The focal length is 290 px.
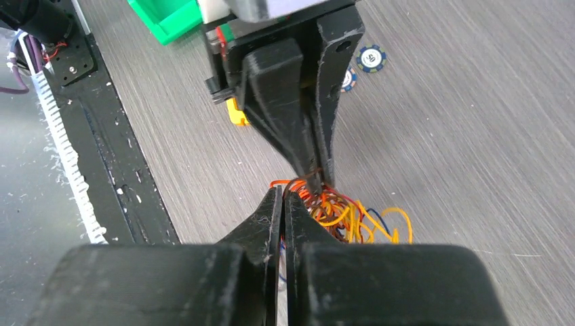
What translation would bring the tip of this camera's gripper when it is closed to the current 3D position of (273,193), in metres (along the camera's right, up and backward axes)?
(-0.004, 0.003, 0.009)

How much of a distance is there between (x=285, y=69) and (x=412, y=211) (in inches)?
12.22

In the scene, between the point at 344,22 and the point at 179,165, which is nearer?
the point at 344,22

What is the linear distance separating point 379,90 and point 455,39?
122 mm

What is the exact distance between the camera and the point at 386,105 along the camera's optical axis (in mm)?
396

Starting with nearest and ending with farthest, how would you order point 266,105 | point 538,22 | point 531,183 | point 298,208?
point 298,208, point 266,105, point 531,183, point 538,22

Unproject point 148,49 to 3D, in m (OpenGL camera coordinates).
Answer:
(-0.226, 0.185, -0.469)

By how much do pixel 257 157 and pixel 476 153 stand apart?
286 millimetres

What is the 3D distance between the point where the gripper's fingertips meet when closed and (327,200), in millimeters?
77

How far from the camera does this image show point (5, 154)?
48.3cm

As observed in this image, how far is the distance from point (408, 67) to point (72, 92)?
525 mm

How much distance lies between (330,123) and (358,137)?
0.230 meters

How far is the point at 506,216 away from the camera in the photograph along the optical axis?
0.354 m

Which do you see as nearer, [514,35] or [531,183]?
[531,183]

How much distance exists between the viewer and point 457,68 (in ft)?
1.269

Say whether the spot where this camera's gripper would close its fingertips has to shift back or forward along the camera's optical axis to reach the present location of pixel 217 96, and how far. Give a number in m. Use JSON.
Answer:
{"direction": "forward", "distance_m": 0.047}

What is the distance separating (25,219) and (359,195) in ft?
1.696

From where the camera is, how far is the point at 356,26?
127mm

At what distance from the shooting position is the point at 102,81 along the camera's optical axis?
475 mm

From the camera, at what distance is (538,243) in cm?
34.4

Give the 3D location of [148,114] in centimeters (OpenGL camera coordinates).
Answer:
(-21.8, 7.7, -45.3)

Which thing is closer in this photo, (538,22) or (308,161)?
(308,161)

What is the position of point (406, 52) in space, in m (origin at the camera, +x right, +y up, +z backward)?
(0.161, 0.153, -0.401)

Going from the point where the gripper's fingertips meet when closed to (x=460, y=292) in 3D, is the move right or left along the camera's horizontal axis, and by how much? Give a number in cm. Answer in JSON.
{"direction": "right", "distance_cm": 2.1}

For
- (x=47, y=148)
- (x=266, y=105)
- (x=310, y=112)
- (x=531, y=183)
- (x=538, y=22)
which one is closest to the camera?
(x=266, y=105)

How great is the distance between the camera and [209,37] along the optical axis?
12.1 cm

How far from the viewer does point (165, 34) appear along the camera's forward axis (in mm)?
425
